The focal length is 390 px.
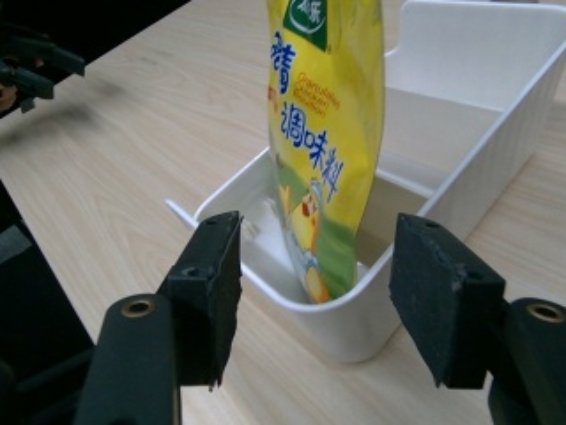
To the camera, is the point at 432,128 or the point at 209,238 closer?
the point at 209,238

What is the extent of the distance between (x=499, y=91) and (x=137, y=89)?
1.491 feet

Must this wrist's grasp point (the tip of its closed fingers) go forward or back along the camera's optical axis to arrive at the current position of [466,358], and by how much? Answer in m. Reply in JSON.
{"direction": "back", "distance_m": 0.039}

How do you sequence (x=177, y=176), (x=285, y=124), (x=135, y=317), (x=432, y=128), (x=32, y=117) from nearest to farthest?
(x=135, y=317) < (x=285, y=124) < (x=432, y=128) < (x=177, y=176) < (x=32, y=117)

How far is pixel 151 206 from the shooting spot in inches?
14.05

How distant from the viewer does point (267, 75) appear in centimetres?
45.5

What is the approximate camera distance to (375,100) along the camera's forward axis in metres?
0.126

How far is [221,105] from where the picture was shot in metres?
0.441

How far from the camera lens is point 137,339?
0.060 metres

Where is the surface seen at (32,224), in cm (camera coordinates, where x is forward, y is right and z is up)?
(39.3, -25.9, -1.2)

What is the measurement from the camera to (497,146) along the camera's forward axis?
190 mm

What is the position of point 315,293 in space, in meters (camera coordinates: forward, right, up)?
(0.189, 0.016, -0.039)

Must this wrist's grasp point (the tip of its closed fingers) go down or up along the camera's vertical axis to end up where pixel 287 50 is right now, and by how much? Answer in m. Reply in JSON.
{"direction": "up", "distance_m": 0.074}

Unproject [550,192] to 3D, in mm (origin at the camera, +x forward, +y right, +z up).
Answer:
(251, 175, 13)

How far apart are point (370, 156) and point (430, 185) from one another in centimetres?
16.4

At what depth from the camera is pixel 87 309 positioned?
0.296 m

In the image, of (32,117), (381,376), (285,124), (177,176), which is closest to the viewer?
(285,124)

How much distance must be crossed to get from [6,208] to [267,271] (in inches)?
53.80

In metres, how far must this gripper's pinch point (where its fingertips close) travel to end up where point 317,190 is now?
0.056

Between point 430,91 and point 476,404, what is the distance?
0.753ft

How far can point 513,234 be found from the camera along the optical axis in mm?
239

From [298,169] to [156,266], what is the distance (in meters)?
0.177

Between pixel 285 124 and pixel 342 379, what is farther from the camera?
pixel 342 379

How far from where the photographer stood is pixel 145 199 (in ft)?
1.200

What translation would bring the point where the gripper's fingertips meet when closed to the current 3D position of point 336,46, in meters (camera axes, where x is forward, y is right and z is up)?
(0.020, 0.011, 0.063)

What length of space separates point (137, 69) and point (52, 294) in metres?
0.347
